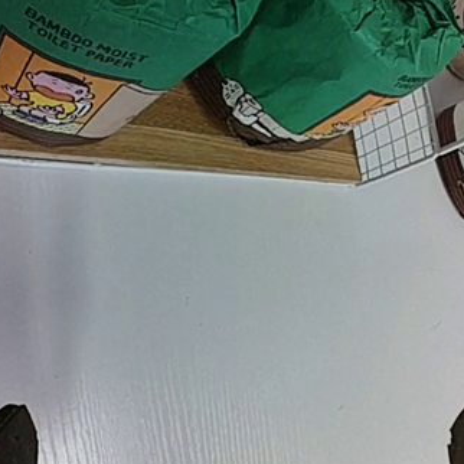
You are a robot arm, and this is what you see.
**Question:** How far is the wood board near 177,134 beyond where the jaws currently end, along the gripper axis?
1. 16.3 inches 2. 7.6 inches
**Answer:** 2

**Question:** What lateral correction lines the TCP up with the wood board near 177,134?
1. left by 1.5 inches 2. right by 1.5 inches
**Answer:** 1

